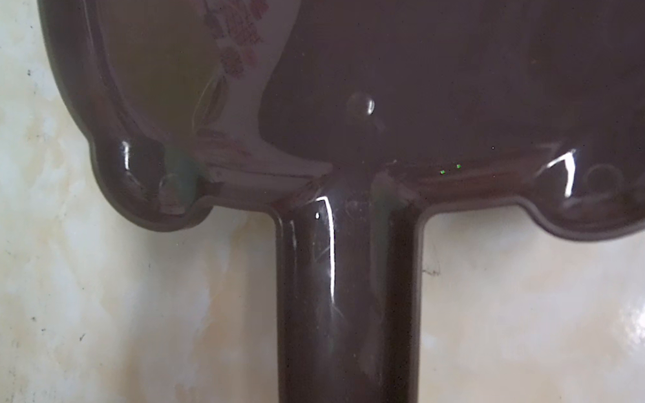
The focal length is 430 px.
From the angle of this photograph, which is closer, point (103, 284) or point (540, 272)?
point (540, 272)

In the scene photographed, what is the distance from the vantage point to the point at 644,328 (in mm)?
103

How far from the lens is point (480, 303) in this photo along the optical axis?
11.5 cm

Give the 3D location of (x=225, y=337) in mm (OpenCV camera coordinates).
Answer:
(-31, 42, 141)

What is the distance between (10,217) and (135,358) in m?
0.07

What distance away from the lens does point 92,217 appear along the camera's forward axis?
0.510 ft

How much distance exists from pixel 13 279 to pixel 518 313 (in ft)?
0.59

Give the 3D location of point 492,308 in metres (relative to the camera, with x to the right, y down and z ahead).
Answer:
(0.047, 0.027, 0.114)

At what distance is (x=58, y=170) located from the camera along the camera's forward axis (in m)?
0.16

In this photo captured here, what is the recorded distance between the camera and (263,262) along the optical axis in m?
0.14

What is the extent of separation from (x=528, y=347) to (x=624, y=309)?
0.98 inches

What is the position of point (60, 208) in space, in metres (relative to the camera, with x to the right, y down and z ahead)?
(-0.093, 0.003, 0.160)

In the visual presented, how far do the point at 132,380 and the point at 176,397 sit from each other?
0.02 m

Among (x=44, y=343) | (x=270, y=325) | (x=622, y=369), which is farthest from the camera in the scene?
(x=44, y=343)

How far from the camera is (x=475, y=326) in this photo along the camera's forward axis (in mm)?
116

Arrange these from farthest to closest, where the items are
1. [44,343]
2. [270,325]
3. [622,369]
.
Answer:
[44,343], [270,325], [622,369]

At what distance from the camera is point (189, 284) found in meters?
0.14

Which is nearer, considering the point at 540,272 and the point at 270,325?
the point at 540,272

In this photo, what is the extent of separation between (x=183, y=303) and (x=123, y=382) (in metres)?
0.04

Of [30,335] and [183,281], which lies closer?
[183,281]

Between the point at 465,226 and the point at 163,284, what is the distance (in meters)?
0.10

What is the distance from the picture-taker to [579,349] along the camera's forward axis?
10.8 cm

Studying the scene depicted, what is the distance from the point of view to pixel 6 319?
172 mm
